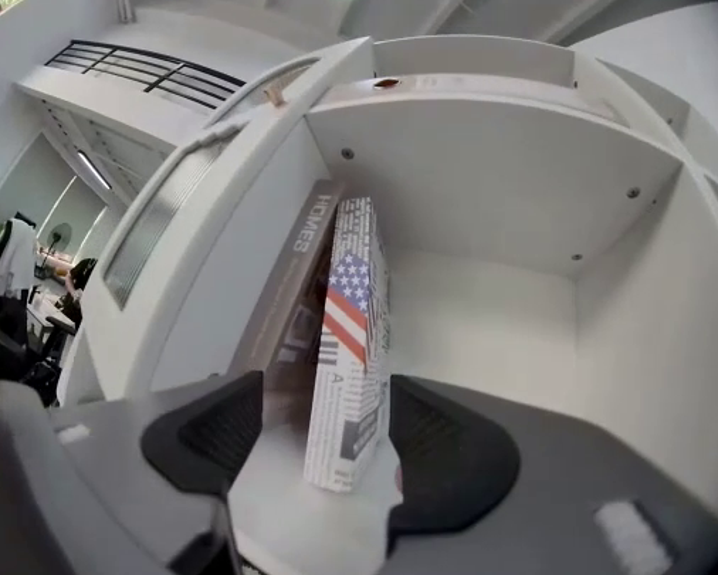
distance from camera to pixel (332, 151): 8.7 inches
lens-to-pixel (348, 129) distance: 7.5 inches
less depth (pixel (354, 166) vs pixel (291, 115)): pixel (291, 115)
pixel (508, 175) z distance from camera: 7.3 inches
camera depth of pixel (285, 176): 7.2 inches
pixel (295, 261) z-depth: 7.7 inches
